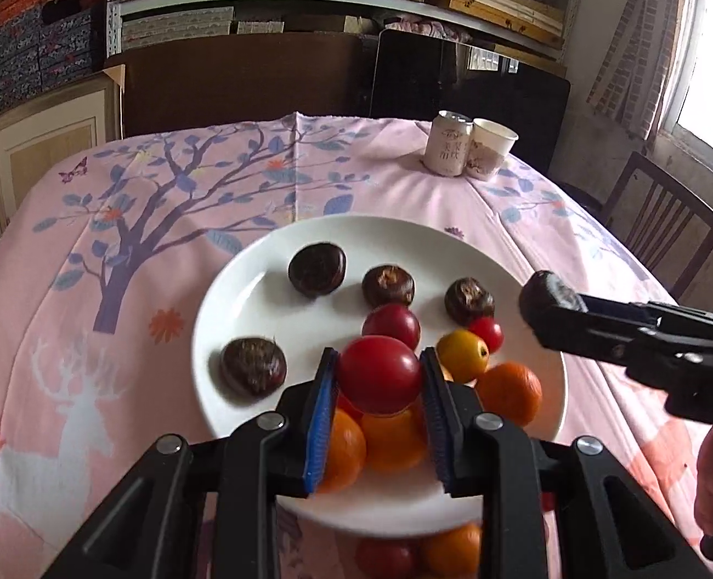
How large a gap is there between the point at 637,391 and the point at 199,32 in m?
1.350

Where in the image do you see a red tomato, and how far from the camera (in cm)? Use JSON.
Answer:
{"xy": [379, 375], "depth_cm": 10.5}

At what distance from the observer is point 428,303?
0.275m

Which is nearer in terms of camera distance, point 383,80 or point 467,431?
point 467,431

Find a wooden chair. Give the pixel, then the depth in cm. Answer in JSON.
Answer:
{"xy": [663, 221], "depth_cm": 61.6}

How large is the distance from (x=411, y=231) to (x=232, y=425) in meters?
0.222

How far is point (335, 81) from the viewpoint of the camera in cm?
100.3

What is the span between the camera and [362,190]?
1.333 feet

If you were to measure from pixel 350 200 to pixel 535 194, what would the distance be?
298 mm

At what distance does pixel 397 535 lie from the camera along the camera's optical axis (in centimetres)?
12.6

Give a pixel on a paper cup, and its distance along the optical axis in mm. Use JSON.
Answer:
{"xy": [492, 148], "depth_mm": 441}

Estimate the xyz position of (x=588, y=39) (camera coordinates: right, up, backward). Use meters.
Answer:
(1.086, 1.185, -0.977)

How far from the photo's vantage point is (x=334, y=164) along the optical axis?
0.446m

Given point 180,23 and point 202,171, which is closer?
point 202,171

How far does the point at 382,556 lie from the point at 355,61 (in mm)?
1246

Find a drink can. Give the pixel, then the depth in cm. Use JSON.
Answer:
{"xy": [449, 149], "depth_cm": 44.5}

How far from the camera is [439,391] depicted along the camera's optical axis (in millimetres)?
93

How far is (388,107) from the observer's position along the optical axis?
3.429 feet

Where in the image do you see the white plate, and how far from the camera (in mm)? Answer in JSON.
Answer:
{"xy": [252, 310], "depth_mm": 233}

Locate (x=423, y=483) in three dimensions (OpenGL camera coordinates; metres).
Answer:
(0.036, -0.111, -0.167)

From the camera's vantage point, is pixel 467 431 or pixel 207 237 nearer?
pixel 467 431

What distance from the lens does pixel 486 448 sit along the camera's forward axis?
7.1 centimetres
